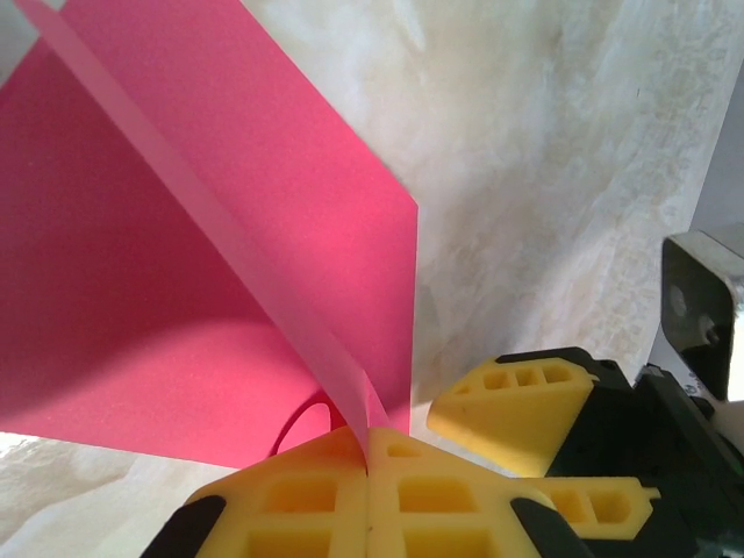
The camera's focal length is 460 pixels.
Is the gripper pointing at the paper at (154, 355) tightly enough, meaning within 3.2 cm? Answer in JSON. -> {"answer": false}
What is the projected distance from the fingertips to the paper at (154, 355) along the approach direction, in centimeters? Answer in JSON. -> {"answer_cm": 1.2}
